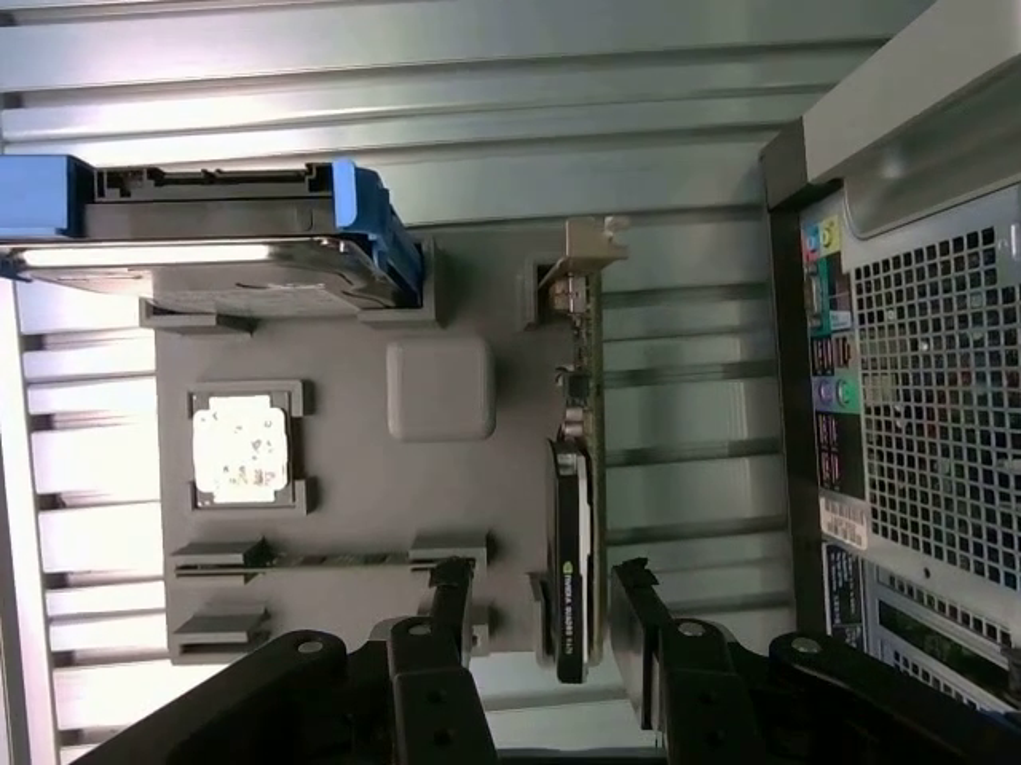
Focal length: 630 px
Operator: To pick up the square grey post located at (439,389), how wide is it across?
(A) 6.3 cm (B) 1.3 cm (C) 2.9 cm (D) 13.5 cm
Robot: (C)
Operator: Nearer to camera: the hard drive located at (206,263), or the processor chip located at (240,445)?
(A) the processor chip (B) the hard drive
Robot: (B)
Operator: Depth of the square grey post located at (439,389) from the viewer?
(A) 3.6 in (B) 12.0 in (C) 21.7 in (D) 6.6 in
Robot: (D)
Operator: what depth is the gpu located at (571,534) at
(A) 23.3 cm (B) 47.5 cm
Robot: (A)
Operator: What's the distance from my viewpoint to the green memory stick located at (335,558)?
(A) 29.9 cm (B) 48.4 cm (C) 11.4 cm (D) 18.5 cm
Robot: (A)
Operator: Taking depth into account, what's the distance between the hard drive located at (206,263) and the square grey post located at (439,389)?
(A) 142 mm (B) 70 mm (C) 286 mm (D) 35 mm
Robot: (B)
